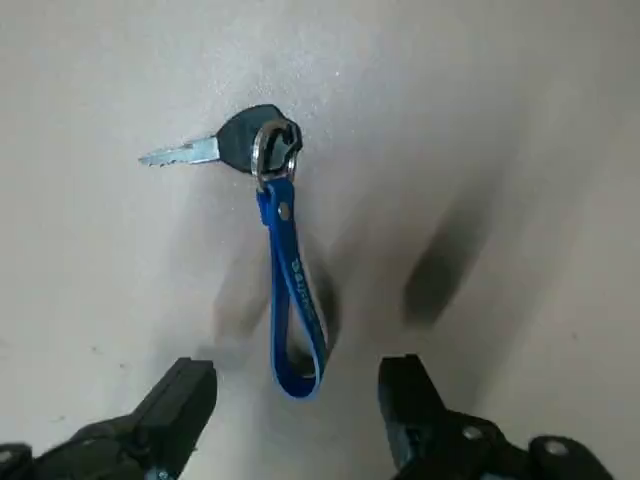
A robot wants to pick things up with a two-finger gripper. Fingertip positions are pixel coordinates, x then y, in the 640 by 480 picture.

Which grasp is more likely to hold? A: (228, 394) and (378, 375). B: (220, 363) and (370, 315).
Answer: B

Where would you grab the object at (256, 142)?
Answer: [[245, 264], [327, 253]]

